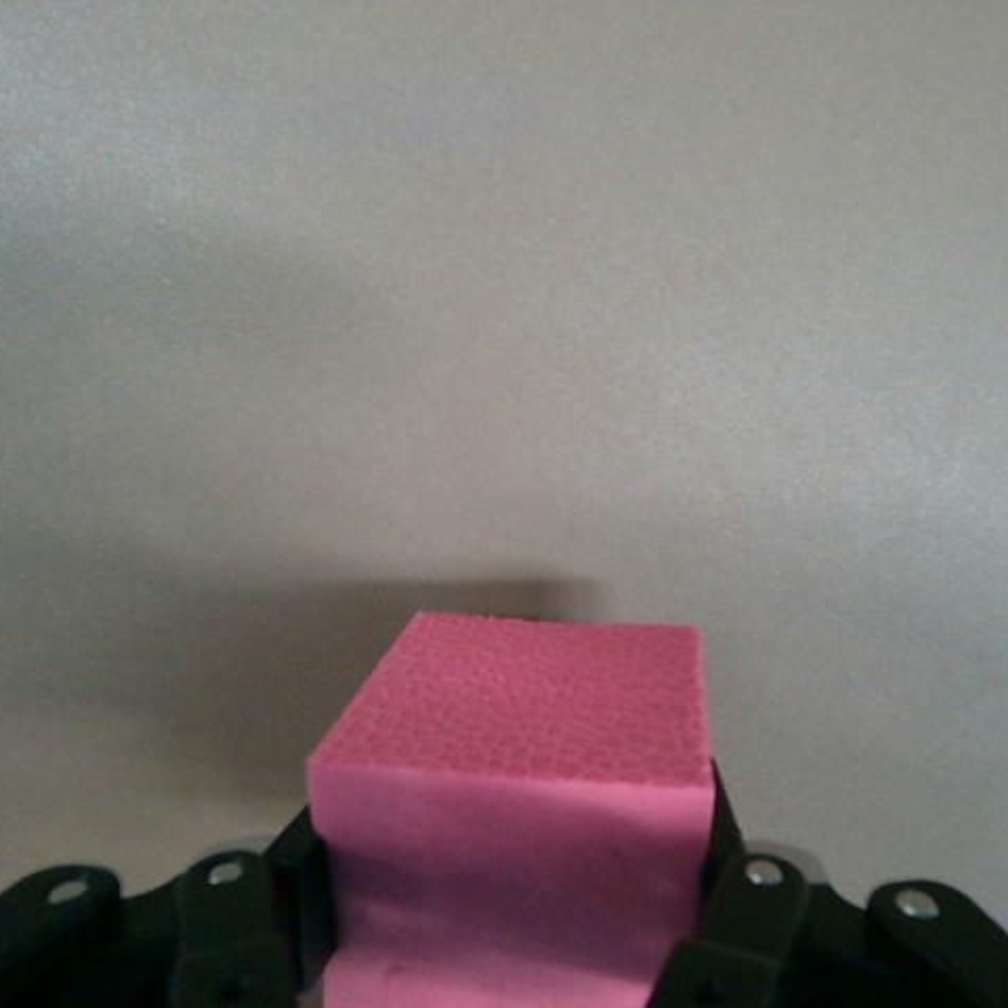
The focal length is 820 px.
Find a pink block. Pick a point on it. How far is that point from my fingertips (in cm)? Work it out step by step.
Where the fingertips would meet: at (528, 820), depth ≈ 16.4 cm
Pink block: at (511, 786), depth ≈ 11.7 cm
Ahead = object depth - fingertip depth = 11.7 - 16.4 = -4.7 cm
Right of the fingertips ≈ 0.0 cm
Down from the fingertips ≈ -2.3 cm
Total distance = √(ahead² + right² + down²) = √((-4.7)² + 0.0² + (-2.3)²) = 5.2 cm
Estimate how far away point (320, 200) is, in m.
0.18
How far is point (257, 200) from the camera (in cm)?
17.5
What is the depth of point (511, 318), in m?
0.19
